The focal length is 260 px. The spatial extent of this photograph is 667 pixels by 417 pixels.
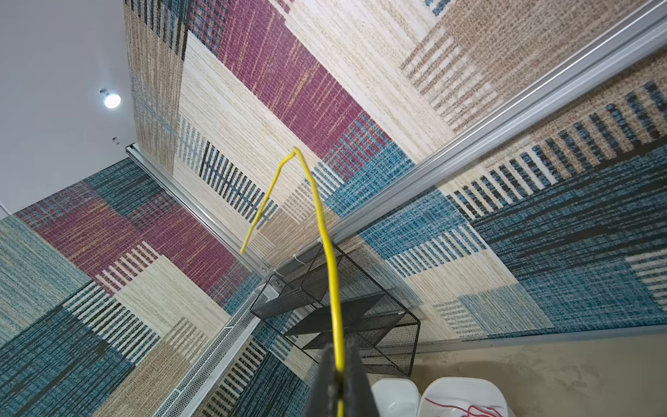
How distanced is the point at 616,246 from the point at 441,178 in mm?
263

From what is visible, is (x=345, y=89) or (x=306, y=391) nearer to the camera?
(x=345, y=89)

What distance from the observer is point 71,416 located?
55.7 cm

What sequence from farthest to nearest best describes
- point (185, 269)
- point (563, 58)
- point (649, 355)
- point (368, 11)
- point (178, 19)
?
point (185, 269) > point (178, 19) > point (649, 355) > point (368, 11) > point (563, 58)

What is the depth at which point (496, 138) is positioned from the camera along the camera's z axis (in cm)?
29.4

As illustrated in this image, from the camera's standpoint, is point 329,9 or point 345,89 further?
point 345,89

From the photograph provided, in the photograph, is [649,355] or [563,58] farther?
[649,355]

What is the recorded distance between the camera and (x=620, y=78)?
265mm

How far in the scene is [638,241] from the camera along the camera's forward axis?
338mm

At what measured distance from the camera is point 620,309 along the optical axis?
1.298 feet

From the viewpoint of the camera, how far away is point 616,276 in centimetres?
37.4

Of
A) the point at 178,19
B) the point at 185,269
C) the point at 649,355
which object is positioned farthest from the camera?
the point at 185,269

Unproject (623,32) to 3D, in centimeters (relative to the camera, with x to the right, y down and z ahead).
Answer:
(23.6, -13.4, 20.8)

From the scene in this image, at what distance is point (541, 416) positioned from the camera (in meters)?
0.390

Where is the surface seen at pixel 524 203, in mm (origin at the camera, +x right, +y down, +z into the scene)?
(285, -6, 383)

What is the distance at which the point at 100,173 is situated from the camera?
0.756m

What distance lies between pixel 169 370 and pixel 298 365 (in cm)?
35.9

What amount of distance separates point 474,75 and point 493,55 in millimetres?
25

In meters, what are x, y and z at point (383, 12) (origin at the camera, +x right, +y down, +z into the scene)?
(0.061, -0.223, 0.320)

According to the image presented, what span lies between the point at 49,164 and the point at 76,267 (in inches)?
9.20

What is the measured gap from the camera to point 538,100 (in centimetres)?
26.3

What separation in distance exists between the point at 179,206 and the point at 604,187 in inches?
38.34

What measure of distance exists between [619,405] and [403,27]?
541mm
